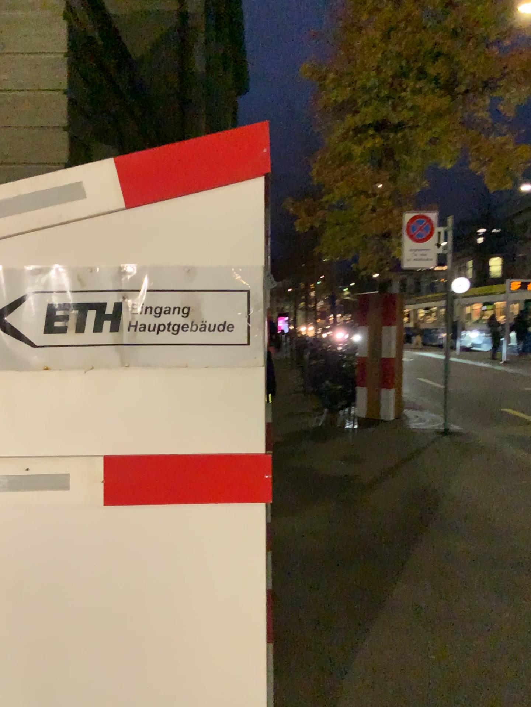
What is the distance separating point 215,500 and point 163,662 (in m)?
0.53

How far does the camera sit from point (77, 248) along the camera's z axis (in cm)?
173

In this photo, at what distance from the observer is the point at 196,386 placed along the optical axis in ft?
5.74

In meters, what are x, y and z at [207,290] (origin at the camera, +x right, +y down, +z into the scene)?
(-0.17, -0.16, 1.70)

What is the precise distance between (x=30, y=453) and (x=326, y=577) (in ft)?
7.45

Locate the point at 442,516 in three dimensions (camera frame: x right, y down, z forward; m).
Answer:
(1.38, 1.33, 4.54)

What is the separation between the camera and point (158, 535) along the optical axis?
175 centimetres

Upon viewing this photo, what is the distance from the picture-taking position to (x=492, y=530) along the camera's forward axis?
427 centimetres

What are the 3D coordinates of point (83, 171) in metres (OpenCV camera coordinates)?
(-0.53, -0.51, 1.71)

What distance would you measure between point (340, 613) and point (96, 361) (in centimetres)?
206

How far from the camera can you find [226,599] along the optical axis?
5.77ft

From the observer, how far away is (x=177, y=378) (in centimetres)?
175

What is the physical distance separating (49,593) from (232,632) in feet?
1.84

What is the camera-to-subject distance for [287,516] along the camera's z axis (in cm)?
460

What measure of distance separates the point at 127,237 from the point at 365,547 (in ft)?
9.74

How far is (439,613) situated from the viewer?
3.04 m

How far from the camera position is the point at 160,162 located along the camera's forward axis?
1.69 m

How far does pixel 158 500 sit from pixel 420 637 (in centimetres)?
178
